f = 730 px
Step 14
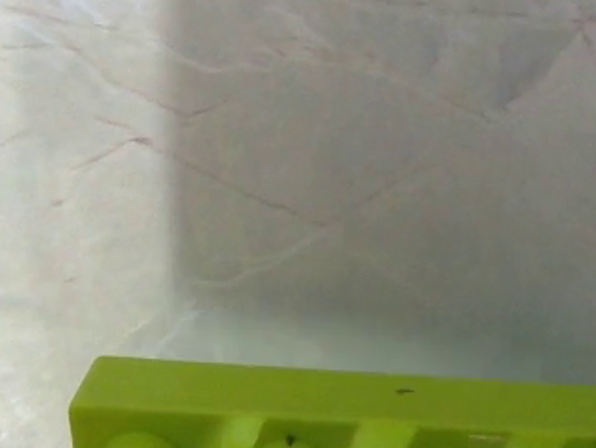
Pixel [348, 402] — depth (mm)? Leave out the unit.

78

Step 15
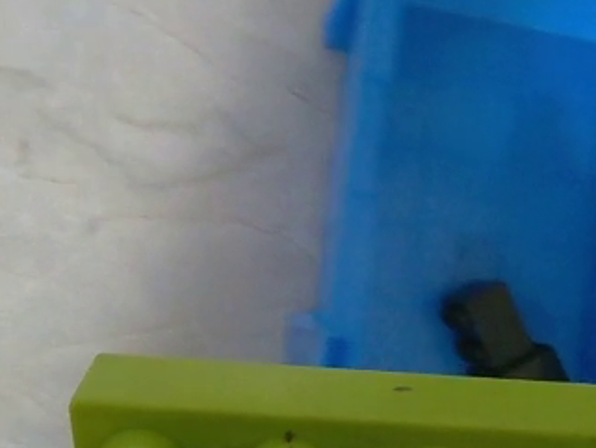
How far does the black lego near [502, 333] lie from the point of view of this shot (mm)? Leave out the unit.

293

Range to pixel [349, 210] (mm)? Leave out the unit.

214

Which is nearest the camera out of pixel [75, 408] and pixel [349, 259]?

pixel [75, 408]

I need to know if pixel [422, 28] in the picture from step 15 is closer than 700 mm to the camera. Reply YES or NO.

YES

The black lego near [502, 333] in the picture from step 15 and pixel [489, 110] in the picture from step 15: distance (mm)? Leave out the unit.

107

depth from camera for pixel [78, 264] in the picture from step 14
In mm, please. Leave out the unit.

98

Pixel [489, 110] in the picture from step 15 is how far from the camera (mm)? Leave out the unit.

337

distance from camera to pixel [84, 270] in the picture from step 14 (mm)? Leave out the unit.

98

